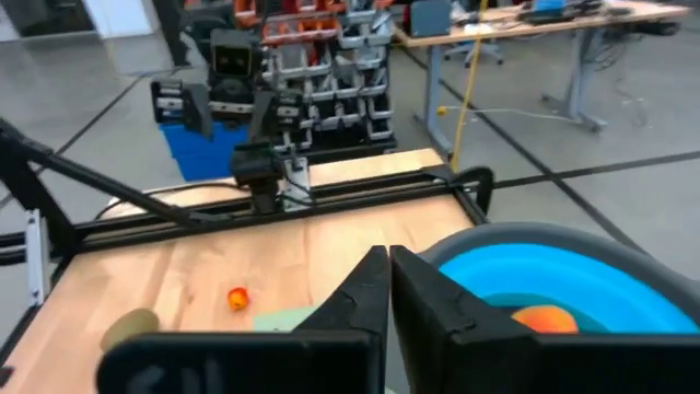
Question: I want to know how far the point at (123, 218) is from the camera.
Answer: about 0.691 metres

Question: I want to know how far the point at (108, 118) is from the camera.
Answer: about 3.459 metres

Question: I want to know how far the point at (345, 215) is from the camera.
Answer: about 0.684 metres

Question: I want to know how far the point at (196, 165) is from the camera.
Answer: about 2.331 metres

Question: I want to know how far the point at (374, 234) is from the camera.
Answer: about 0.633 metres

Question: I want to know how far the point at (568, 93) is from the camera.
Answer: about 2.838 metres

